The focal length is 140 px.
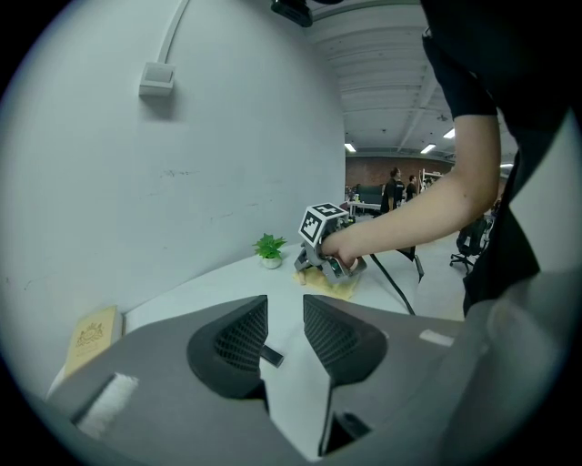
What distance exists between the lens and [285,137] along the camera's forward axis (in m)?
0.638

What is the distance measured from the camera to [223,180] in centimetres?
41.8

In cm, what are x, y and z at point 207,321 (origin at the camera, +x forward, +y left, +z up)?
(6.4, 4.6, -5.2)

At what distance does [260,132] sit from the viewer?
0.500m

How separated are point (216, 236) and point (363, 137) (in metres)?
5.431

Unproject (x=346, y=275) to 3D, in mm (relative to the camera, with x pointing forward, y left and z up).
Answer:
(244, -115, -86)

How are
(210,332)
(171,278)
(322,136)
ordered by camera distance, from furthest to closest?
(322,136), (171,278), (210,332)

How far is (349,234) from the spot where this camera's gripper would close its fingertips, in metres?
0.175

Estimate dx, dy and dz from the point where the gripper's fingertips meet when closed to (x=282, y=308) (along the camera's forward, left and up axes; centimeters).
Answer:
(17.1, 1.9, -12.1)

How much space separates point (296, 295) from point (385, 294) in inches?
9.01

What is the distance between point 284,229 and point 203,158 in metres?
0.508

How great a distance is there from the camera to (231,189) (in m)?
0.451

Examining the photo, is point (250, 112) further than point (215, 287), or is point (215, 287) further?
point (250, 112)

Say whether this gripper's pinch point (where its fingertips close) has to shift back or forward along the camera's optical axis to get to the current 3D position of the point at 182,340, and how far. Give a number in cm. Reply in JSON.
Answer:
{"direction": "back", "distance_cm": 6.6}

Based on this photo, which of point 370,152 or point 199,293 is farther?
point 370,152

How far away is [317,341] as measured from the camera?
0.289 ft

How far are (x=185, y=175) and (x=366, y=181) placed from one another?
5.681 metres

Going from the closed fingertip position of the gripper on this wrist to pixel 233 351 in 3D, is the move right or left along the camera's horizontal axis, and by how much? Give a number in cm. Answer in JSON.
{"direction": "left", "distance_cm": 4.0}

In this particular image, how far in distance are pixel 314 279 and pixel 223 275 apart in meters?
0.278

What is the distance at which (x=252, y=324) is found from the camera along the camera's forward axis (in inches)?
3.40

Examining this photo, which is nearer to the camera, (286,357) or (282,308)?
(286,357)

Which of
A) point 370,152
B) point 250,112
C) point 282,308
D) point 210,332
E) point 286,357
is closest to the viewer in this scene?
point 210,332

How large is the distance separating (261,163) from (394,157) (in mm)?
6213

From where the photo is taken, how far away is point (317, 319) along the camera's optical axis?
9.0 centimetres

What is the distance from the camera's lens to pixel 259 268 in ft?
1.431

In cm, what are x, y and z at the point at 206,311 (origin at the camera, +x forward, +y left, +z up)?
(7.5, 5.3, -5.4)

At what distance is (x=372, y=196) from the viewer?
10.841 ft
